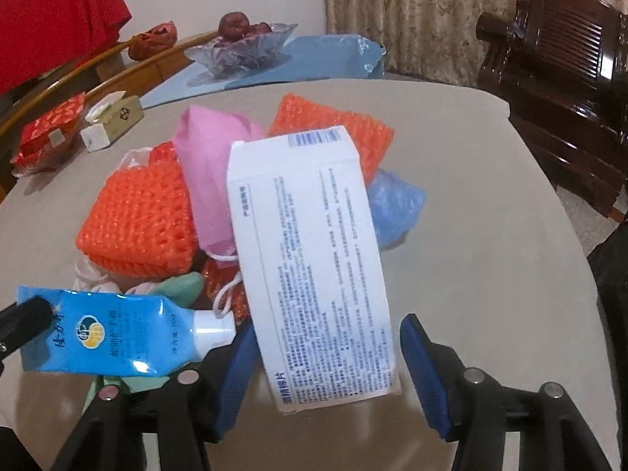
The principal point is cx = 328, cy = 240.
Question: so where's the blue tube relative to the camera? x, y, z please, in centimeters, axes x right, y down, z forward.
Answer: (-11.4, 4.6, 11.1)

